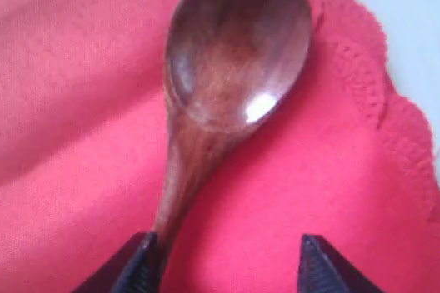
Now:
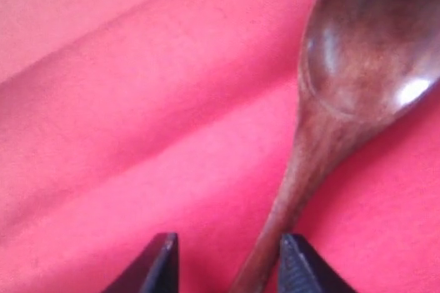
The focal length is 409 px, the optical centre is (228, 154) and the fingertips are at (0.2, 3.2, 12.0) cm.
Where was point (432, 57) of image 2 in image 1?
[283, 69]
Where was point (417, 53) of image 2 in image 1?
[270, 66]
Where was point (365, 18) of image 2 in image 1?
[221, 37]
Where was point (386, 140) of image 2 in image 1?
[251, 147]
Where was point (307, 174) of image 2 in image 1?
[184, 184]
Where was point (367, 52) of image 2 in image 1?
[228, 67]
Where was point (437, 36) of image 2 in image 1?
[284, 50]
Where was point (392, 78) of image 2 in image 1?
[252, 90]
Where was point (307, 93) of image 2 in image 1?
[176, 108]
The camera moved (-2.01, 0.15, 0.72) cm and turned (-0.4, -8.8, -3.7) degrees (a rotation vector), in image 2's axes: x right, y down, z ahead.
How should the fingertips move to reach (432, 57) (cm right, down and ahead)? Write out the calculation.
Same point in image 1: (283, 69)
Lens distortion: small
With the camera's turn undone = (283, 69) rotated by (0.4, 8.8, 3.7) degrees = (355, 69)
Shift in x = 355 − 432 = -77 px
Pixels from centre = 355 − 228 = 127 px
Depth = (focal length × move right − pixels from centre × move ahead) / shift = (409 × (-2.01) − 127 × 0.72) / (-77) = (-822.09 − 91.44) / (-77) = -913.53 / (-77) = 11.9 cm
Right of the camera = (x − centre x) × depth / focal length = (432 − 228) × 11.9 / 409 = 5.9 cm
Down from the camera = (y − centre y) × depth / focal length = (57 − 154) × 11.9 / 409 = -2.8 cm
From the fingertips = (right, down, depth) − fingertips = (5.9, -2.8, 11.9) − (0.2, 3.2, 12.0) = (5.7, -6.0, -0.1) cm
If I closed now, would that point be between the fingertips? no
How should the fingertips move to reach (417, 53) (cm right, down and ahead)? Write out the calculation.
Same point in image 1: (270, 66)
Lens distortion: small
With the camera's turn undone = (270, 66) rotated by (0.4, 8.8, 3.7) degrees = (341, 65)
Shift in x = 341 − 417 = -76 px
Pixels from centre = 341 − 228 = 113 px
Depth = (focal length × move right − pixels from centre × move ahead) / shift = (409 × (-2.01) − 113 × 0.72) / (-76) = (-822.09 − 81.36) / (-76) = -903.45 / (-76) = 11.9 cm
Right of the camera = (x − centre x) × depth / focal length = (417 − 228) × 11.9 / 409 = 5.5 cm
Down from the camera = (y − centre y) × depth / focal length = (53 − 154) × 11.9 / 409 = -2.9 cm
From the fingertips = (right, down, depth) − fingertips = (5.5, -2.9, 11.9) − (0.2, 3.2, 12.0) = (5.3, -6.1, -0.1) cm
If I closed now, would that point be between the fingertips? no
